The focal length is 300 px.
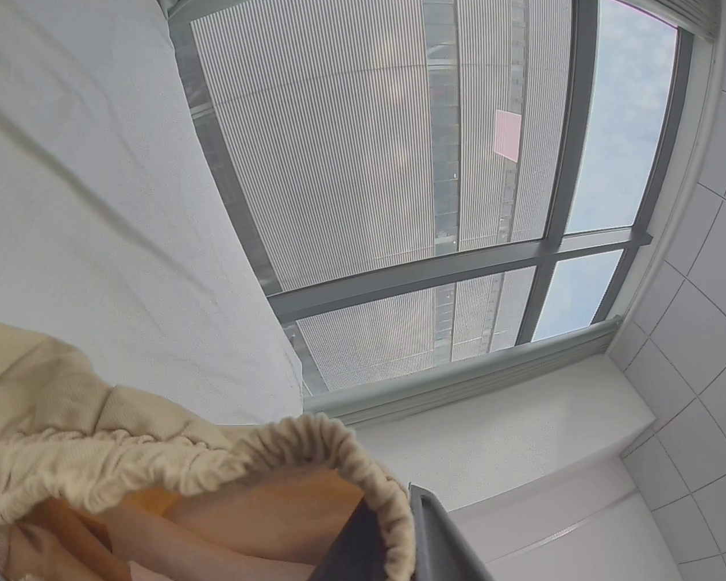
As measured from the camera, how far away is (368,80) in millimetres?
1034

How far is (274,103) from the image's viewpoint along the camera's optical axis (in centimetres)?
103.6

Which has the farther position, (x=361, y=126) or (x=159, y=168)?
(x=361, y=126)

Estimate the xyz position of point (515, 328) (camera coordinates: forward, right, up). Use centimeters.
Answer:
(197.8, 110.3, -25.5)

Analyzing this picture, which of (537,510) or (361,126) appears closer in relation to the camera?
(361,126)

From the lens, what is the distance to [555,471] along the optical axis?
1.58m

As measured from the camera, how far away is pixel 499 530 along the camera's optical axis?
5.995ft

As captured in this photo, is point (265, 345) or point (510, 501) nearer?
point (265, 345)

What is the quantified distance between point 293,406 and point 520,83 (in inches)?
70.36

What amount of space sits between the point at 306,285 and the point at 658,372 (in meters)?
2.69

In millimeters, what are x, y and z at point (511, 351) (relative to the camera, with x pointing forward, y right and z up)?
(1949, 1067, -424)

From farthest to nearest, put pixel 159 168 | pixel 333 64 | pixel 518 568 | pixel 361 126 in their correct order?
pixel 518 568, pixel 361 126, pixel 333 64, pixel 159 168

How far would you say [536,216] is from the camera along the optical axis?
5.077 feet

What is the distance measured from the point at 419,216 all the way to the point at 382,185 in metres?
0.25

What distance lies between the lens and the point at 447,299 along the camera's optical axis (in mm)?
1668

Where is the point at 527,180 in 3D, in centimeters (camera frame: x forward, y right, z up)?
(139.4, 84.0, 59.9)

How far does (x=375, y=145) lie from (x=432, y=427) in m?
1.85

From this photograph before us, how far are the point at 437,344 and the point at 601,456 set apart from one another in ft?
5.95

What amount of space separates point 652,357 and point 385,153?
2.49 metres

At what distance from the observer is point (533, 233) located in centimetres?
161.7

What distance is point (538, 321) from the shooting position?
201.4 cm

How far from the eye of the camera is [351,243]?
58.20 inches

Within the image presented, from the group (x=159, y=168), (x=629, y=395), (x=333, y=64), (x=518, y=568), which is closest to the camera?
(x=159, y=168)
